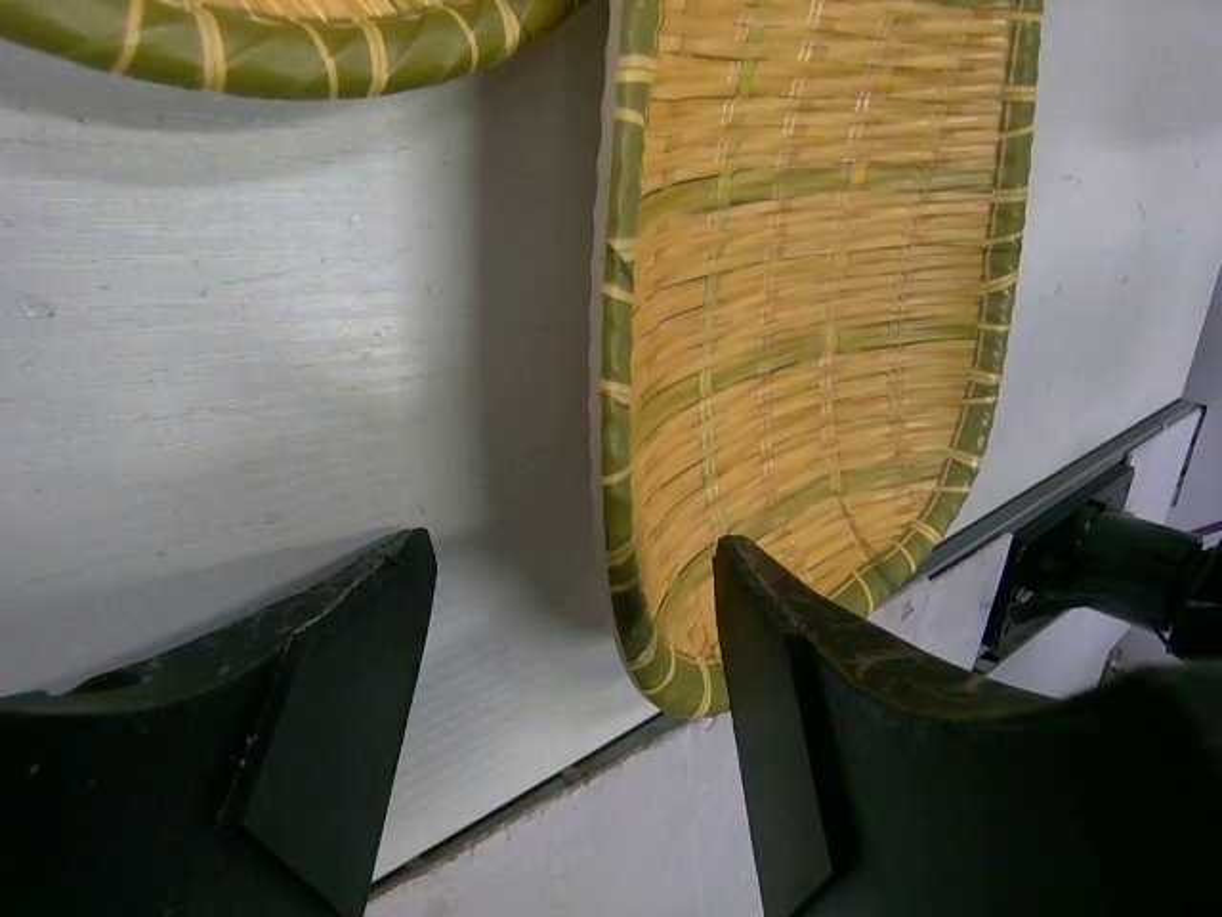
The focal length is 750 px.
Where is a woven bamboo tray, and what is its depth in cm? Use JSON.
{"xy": [273, 48], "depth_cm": 9.2}
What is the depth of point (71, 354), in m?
0.103
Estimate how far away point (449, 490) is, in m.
0.152
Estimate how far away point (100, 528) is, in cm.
11.2
